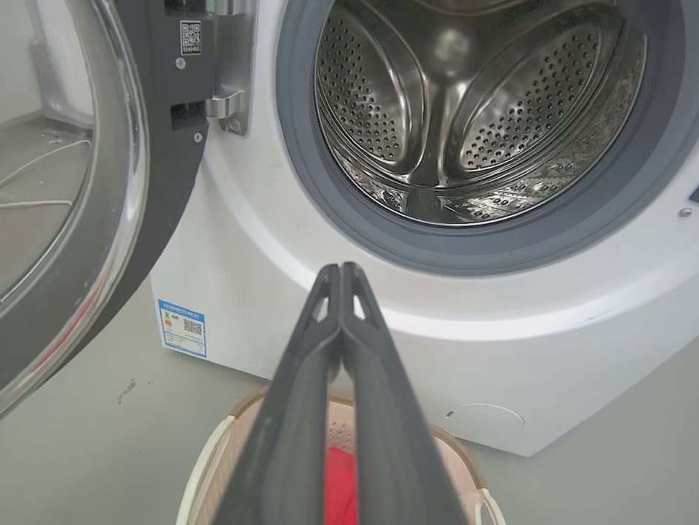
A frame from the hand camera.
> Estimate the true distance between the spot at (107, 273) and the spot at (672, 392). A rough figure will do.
Approx. 1057 mm
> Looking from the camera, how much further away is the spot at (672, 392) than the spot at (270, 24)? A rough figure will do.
Approx. 499 mm
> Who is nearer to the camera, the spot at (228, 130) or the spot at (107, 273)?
The spot at (107, 273)
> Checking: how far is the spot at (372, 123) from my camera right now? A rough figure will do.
Approx. 678 mm
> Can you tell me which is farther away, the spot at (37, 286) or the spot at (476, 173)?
The spot at (476, 173)
